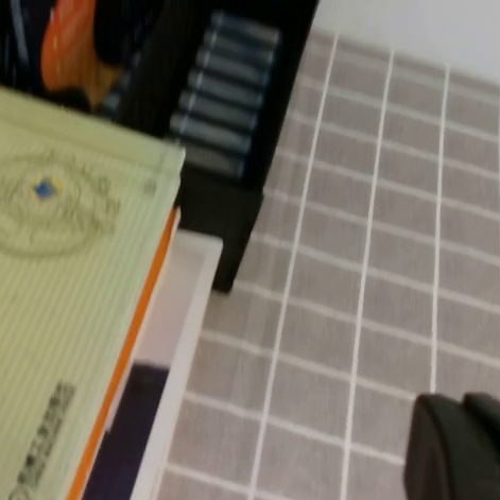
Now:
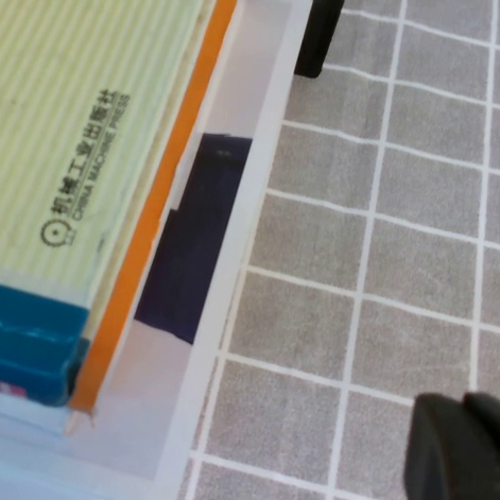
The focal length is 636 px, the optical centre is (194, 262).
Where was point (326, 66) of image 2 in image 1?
[236, 283]
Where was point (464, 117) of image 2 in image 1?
[340, 335]
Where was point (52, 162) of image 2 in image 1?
[20, 442]
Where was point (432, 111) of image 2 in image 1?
[316, 329]
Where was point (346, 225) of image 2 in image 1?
[244, 429]
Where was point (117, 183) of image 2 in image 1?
[64, 458]
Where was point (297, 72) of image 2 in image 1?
[213, 292]
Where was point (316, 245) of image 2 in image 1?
[219, 443]
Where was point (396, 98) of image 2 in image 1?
[289, 316]
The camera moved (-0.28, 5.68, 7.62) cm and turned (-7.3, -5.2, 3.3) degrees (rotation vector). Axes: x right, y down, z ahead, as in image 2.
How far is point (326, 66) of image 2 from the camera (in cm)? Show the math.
Same point in image 1: (236, 283)
Lens distortion: small
Corrected for the turn = (236, 283) rotated by (7.3, 5.2, -3.3) degrees = (294, 197)
Shift in y = 197 - 66 = 131 px
Pixels from centre = 197 - 262 = -65 px
Depth = (focal length · move down - pixels from centre · move ahead) / shift = (636 · 5.68 - (-65) · 7.62) / 131 = (3612.48 - (-495.3)) / 131 = 4107.78 / 131 = 31.4 cm
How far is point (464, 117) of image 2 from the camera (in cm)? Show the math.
Same point in image 1: (340, 335)
Lens distortion: small
Corrected for the turn = (340, 335) rotated by (7.3, 5.2, -3.3) degrees = (403, 244)
Shift in y = 244 - 117 = 127 px
Pixels from centre = 244 - 262 = -18 px
Depth = (focal length · move down - pixels from centre · move ahead) / shift = (636 · 5.68 - (-18) · 7.62) / 127 = (3612.48 - (-137.16)) / 127 = 3749.64 / 127 = 29.5 cm
